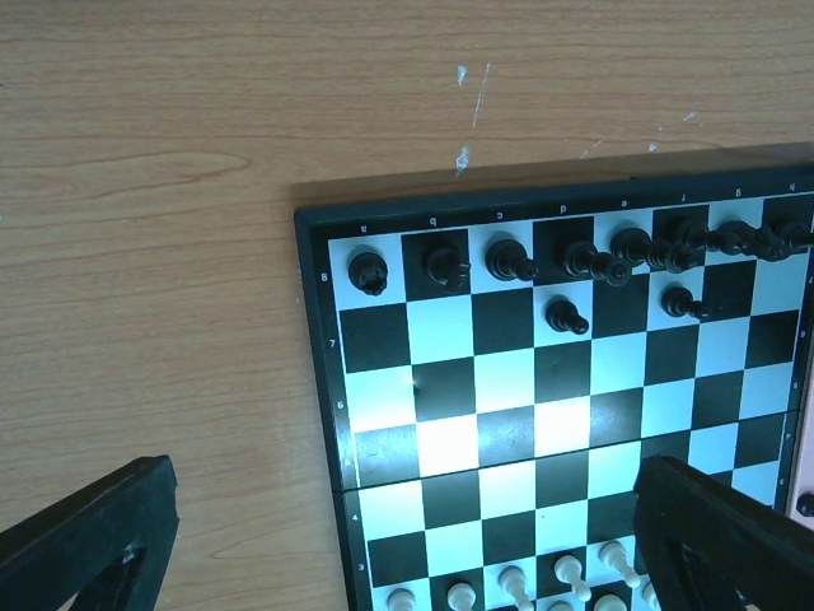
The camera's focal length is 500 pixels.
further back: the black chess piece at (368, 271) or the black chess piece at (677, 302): The black chess piece at (677, 302).
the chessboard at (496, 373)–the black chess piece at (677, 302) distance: 10 centimetres.
